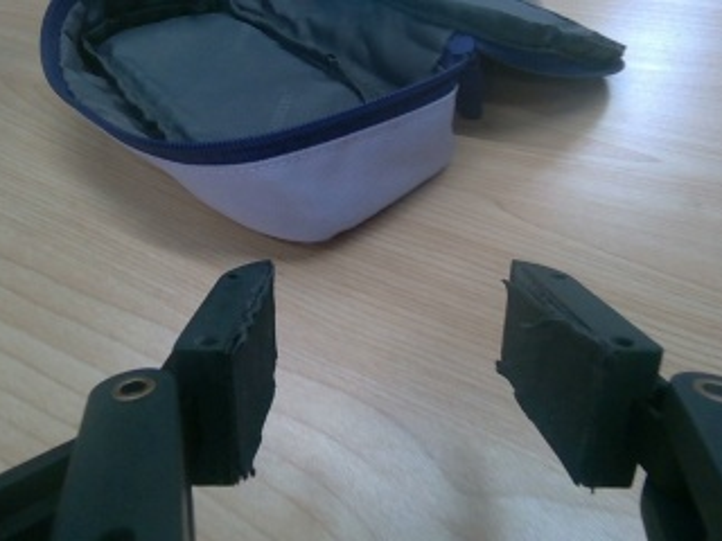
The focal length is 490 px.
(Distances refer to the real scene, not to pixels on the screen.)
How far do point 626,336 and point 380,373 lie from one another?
0.088 metres

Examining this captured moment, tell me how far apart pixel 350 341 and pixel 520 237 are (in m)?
0.076

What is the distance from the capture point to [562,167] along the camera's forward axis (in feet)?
0.681

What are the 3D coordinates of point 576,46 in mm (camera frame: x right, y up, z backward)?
(89, 93, -205)

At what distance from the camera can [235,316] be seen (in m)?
0.078

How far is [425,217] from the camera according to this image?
0.632ft

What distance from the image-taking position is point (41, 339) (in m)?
0.164

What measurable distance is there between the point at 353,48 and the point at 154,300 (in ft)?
0.536

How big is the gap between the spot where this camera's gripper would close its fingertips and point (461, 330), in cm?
5.5

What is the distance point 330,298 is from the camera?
0.557 ft

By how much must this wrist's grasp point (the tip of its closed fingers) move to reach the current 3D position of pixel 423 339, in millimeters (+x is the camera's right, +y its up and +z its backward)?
(14, -16, -45)

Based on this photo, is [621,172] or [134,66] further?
[134,66]

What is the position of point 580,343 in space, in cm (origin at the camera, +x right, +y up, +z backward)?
(3.4, -1.1, -7.6)

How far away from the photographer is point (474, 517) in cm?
12.4

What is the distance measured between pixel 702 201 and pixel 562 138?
60mm

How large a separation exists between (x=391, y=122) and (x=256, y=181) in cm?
4.9

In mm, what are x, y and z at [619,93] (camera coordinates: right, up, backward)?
(126, 87, -241)

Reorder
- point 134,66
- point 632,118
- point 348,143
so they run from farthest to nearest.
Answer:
point 134,66
point 632,118
point 348,143

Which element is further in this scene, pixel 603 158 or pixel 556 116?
pixel 556 116

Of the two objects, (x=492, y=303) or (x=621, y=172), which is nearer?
(x=492, y=303)

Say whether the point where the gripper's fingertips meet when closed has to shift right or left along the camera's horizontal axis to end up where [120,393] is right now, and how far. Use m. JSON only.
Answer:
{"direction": "left", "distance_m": 0.039}

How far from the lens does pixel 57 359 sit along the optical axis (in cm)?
15.8

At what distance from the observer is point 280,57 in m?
0.266

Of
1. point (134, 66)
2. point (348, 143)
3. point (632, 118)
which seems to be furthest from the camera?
point (134, 66)

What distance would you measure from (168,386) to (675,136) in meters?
0.237

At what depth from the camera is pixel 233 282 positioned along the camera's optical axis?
9.1 cm

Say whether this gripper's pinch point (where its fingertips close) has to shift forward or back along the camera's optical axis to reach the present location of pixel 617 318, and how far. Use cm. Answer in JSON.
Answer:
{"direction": "back", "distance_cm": 3.5}
